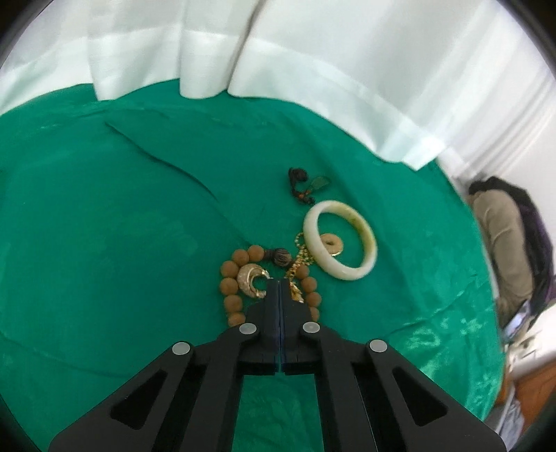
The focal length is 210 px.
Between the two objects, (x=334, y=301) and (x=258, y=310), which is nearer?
(x=258, y=310)

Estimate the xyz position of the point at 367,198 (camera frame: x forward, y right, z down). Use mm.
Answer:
(247, 111, -38)

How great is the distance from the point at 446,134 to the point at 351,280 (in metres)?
0.42

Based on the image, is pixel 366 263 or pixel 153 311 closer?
pixel 153 311

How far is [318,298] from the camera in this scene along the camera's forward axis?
151 mm

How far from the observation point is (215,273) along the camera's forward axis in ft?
0.46

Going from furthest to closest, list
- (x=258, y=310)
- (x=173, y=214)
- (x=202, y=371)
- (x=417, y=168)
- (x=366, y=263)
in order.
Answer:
1. (x=417, y=168)
2. (x=366, y=263)
3. (x=173, y=214)
4. (x=258, y=310)
5. (x=202, y=371)

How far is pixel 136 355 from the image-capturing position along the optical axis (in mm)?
91

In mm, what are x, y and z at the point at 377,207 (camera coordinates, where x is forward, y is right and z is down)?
(248, 126, -29)

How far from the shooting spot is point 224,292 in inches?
5.18

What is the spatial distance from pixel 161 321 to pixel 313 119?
1.054 ft

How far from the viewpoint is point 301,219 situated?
0.623ft

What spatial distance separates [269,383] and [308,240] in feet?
0.37

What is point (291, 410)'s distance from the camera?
10.6 cm

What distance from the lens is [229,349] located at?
0.224 feet

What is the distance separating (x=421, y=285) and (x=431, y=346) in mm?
77

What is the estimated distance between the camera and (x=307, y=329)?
80mm

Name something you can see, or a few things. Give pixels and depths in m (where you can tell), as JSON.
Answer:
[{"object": "green pendant", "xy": [320, 182], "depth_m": 0.223}, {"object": "brown bead bracelet", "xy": [231, 269]}]
